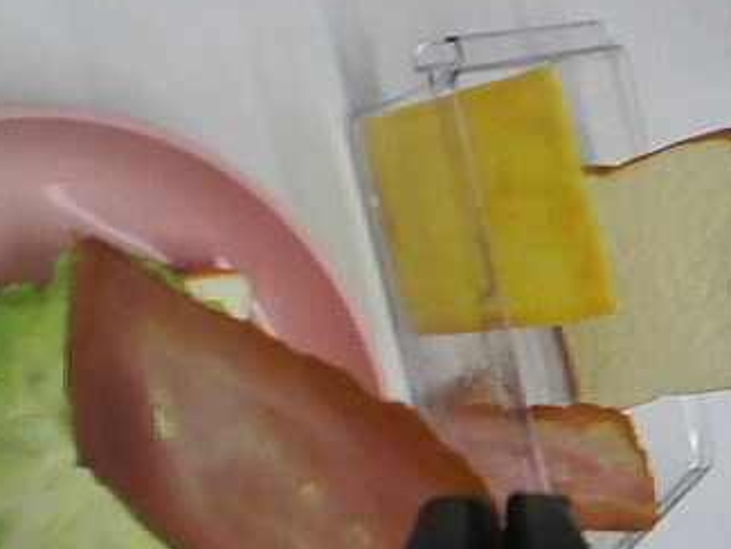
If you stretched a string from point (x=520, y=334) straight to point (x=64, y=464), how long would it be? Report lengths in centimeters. around 23.0 cm
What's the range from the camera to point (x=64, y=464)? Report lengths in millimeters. around 263 mm
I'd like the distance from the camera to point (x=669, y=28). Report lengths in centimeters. around 60.8 cm
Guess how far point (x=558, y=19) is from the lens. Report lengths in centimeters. around 51.7 cm
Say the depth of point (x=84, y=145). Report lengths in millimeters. around 284 mm
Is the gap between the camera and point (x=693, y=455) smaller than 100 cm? yes
